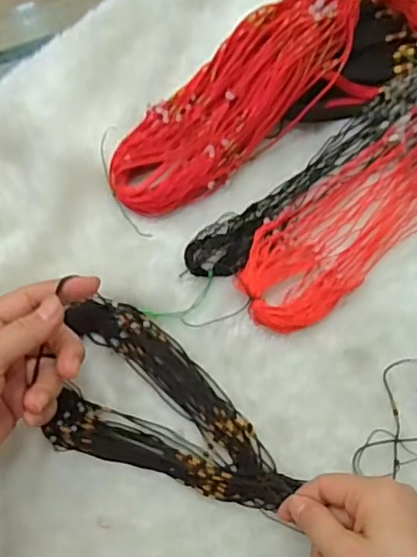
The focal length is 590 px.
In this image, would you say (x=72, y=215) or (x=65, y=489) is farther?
(x=72, y=215)

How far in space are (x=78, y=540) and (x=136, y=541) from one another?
0.136 ft

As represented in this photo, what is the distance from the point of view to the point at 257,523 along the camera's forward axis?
1.317ft

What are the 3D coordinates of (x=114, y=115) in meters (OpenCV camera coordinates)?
(-0.069, -0.118, 0.483)

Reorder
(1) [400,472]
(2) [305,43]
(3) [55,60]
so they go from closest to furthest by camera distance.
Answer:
1. (1) [400,472]
2. (2) [305,43]
3. (3) [55,60]

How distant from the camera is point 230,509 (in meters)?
0.41

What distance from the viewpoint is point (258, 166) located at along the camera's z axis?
468mm

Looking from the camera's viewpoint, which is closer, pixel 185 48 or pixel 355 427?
pixel 355 427

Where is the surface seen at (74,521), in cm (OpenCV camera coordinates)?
(-9.6, 17.3, 41.1)

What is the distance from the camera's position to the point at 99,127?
478 millimetres

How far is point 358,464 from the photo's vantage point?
0.40m

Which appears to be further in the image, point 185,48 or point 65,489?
point 185,48

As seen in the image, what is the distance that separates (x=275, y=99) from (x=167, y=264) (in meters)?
0.14

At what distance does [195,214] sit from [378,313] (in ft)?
0.51

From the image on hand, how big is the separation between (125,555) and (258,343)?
180mm

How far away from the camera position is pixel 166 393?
431mm

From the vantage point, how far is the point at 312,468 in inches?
15.96

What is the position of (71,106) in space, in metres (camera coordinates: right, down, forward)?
(-0.099, -0.123, 0.478)

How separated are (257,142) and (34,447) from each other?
0.905 ft

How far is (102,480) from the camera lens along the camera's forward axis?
0.42 meters

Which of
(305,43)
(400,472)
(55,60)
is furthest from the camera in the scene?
(55,60)

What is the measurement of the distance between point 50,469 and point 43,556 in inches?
2.39

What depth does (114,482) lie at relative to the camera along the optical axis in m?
0.42
